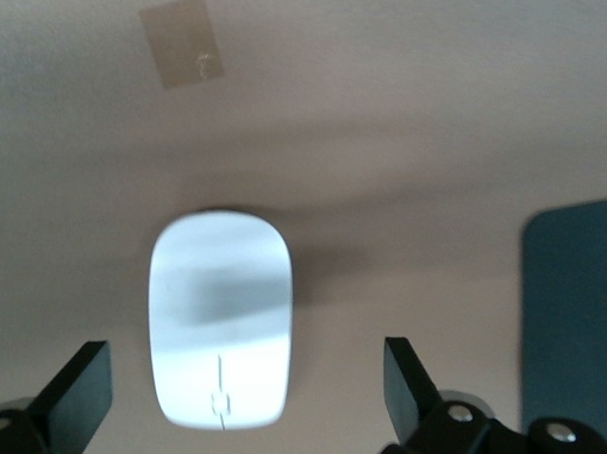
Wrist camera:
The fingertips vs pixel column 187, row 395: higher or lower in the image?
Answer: higher
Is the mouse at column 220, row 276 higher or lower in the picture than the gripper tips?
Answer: higher
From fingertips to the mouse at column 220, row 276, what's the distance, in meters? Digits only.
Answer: 0.035
